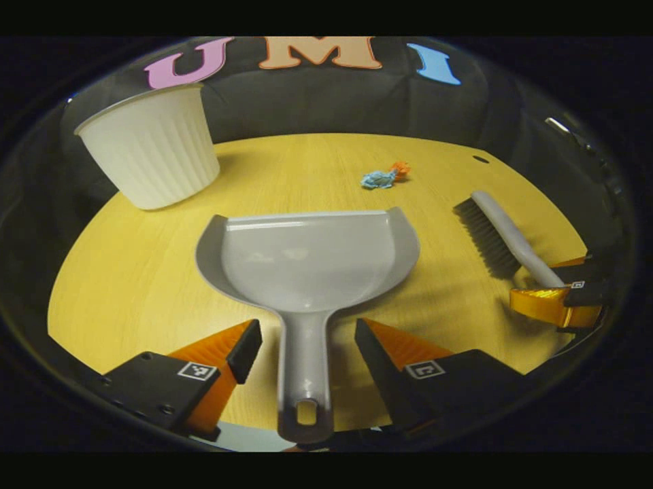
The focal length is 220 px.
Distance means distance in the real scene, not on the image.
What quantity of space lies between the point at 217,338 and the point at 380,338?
3.63 inches

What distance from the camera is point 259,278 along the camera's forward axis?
18.9 centimetres

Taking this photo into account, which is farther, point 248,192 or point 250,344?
point 248,192

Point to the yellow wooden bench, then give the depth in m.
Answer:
(145, 272), 0.194 m

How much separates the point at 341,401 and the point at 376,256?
153 mm

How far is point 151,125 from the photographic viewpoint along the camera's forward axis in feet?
0.53

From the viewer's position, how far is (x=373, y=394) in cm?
12.4

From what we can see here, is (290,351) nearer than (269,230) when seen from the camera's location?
Yes

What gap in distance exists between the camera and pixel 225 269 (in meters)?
0.19

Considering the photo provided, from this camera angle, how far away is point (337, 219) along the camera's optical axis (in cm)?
22.8

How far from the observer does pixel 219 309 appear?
6.81 inches

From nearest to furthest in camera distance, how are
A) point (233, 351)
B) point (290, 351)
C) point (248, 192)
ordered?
point (233, 351), point (290, 351), point (248, 192)

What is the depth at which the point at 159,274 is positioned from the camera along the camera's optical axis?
0.19m

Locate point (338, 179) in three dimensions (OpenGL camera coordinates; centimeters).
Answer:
(2.0, 11.6, -32.4)

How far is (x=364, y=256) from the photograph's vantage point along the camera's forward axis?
0.680 ft

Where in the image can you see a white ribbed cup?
(148, 156)

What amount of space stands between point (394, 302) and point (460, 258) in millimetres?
109

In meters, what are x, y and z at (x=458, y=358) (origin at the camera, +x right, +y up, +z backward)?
(0.061, -0.057, -0.070)

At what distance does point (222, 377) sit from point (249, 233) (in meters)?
0.17
